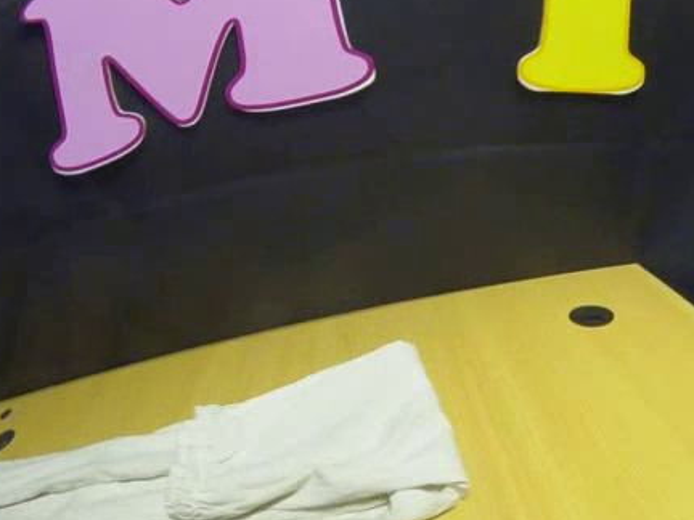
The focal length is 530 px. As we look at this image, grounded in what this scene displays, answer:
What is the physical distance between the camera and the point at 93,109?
20.43 inches

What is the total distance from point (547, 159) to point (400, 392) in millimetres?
376

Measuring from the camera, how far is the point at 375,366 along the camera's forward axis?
0.528m

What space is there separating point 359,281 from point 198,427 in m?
0.301

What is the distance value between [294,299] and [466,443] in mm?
344

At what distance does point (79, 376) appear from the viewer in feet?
2.312

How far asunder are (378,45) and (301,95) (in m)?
0.101

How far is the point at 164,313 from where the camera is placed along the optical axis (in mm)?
673

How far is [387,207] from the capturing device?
0.630 m

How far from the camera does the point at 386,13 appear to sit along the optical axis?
19.77 inches

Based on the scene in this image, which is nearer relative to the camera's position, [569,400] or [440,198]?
[569,400]

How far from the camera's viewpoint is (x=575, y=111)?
1.882ft

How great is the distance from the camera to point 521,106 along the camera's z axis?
0.570 meters

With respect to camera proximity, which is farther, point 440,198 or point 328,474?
point 440,198

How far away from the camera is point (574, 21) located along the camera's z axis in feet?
1.669

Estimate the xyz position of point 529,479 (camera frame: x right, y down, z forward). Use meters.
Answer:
(0.144, 0.197, 0.357)

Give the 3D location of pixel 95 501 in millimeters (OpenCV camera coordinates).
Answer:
(-280, 252, 438)

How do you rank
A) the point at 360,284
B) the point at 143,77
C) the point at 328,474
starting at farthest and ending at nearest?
1. the point at 360,284
2. the point at 143,77
3. the point at 328,474

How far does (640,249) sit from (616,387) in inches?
13.48

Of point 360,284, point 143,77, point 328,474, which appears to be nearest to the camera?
point 328,474

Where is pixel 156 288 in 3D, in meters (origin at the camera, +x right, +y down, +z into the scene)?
(-0.252, 0.027, 0.652)

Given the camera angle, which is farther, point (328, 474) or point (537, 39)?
point (537, 39)

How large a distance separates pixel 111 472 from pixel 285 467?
216 millimetres
